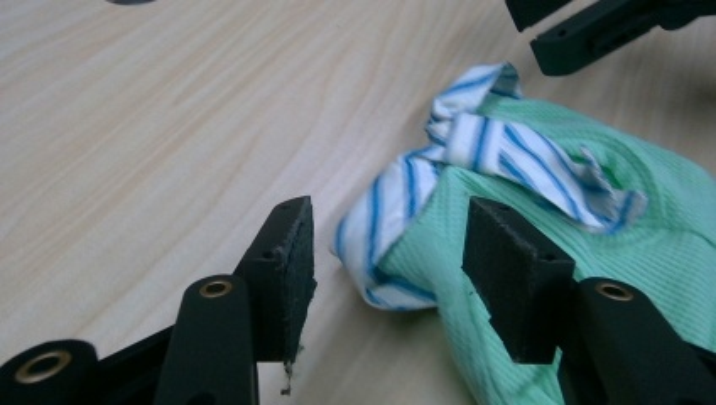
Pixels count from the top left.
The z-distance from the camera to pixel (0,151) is 7 inches.
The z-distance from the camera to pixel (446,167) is 6 inches.
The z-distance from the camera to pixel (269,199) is 7 inches.
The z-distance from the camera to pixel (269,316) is 3 inches.
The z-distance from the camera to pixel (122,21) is 8 inches.
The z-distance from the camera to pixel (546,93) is 8 inches.
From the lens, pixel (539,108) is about 7 inches away.
